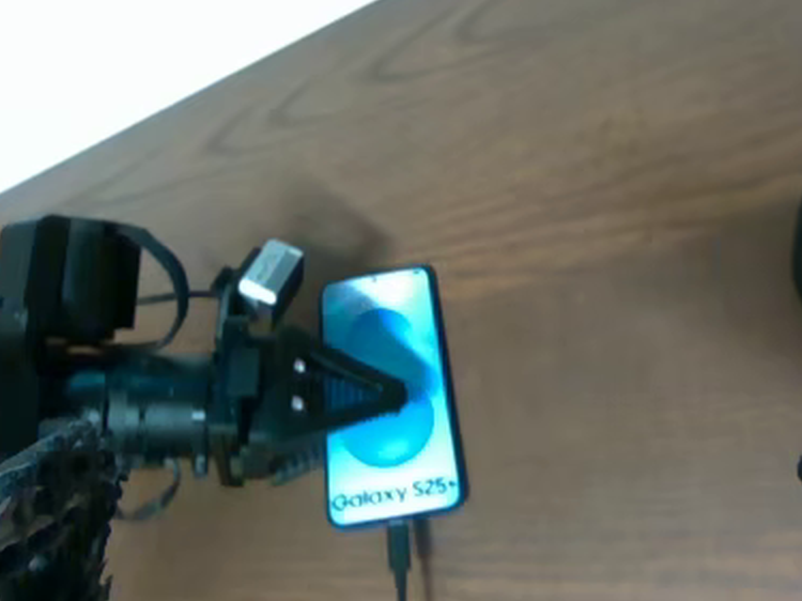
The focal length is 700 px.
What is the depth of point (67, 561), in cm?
8.3
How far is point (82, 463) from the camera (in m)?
0.085
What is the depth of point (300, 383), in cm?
38.0
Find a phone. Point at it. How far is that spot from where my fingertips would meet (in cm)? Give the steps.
Where the fingertips would meet: pixel (439, 471), depth ≈ 9.5 cm
Phone: pixel (396, 467), depth ≈ 39.4 cm
Ahead = object depth - fingertip depth = 39.4 - 9.5 = 29.9 cm
Right of the fingertips ≈ -2.5 cm
Down from the fingertips ≈ 10.8 cm
Total distance = √(ahead² + right² + down²) = √(29.9² + (-2.5)² + 10.8²) = 31.9 cm
